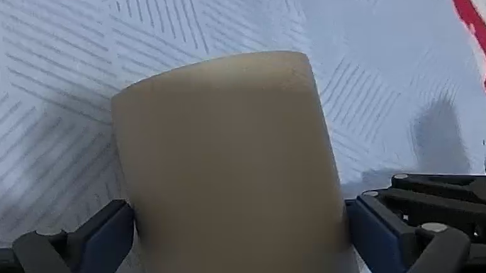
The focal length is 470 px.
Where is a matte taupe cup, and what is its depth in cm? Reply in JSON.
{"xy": [226, 156], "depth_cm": 12.5}
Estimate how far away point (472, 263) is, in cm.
8.6
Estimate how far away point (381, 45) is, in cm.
31.7
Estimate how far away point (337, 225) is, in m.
0.134
